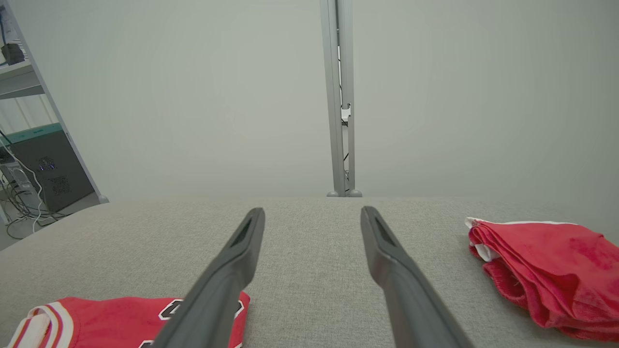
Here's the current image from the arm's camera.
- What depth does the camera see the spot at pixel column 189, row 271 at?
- 11.8 inches.
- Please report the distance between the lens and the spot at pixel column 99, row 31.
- 26.4 inches.
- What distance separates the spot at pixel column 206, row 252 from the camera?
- 13.1 inches.
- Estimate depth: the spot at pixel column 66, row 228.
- 19.0 inches.
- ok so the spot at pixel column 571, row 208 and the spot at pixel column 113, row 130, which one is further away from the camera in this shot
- The spot at pixel column 113, row 130.
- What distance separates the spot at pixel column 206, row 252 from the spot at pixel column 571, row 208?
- 21.9 inches.
